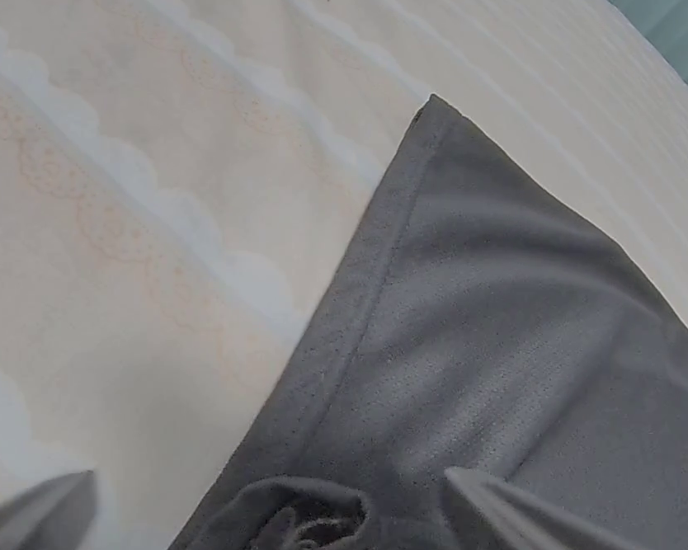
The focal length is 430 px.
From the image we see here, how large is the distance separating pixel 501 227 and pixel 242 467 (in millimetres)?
149

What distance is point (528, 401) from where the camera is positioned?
15.6 centimetres

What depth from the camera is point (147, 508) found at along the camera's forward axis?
8.9 centimetres

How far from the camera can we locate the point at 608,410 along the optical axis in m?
0.178

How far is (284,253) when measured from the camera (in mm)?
139

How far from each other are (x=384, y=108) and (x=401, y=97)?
1.8cm

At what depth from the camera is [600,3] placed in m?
0.795

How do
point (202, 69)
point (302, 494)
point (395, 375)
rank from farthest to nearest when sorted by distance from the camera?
point (202, 69)
point (395, 375)
point (302, 494)

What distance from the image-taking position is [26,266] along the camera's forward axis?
0.097 meters

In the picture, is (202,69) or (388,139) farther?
(388,139)

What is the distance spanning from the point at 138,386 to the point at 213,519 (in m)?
0.039

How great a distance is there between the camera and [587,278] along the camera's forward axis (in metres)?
0.209

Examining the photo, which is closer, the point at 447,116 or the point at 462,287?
the point at 462,287

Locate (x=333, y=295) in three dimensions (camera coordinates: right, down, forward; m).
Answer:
(-0.003, 0.007, 0.140)

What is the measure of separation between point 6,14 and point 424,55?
224 millimetres

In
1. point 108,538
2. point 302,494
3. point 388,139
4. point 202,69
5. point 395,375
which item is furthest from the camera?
point 388,139

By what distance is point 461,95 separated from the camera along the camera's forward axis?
24.3 cm

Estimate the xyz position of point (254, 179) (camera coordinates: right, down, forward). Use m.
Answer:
(-0.031, -0.034, 0.146)

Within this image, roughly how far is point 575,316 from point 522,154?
0.105m

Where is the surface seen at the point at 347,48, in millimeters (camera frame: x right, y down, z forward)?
(5, -119, 211)

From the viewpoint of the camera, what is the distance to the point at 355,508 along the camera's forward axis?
0.108 meters

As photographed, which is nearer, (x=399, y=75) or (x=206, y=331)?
(x=206, y=331)

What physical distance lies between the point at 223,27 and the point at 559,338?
0.204m
